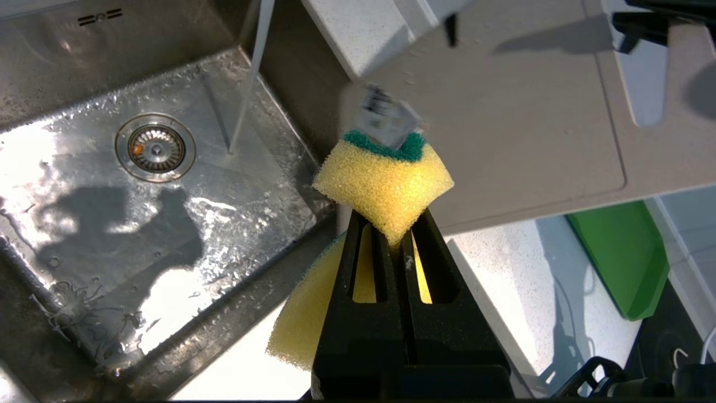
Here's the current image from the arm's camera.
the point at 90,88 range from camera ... 52 centimeters
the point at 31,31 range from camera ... 37 centimeters
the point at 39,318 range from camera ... 44 centimeters
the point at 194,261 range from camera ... 57 centimeters
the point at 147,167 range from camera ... 57 centimeters
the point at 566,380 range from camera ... 64 centimeters
